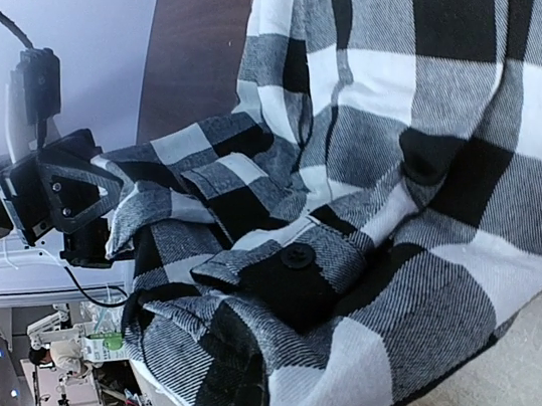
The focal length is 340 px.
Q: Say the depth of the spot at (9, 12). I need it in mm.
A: Looks like 448 mm.
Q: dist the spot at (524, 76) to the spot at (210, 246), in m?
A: Roughly 0.167 m.
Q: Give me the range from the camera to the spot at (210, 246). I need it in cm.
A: 17.4 cm or so.
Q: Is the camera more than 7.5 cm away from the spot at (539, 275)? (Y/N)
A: Y
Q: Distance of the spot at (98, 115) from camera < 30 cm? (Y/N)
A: N
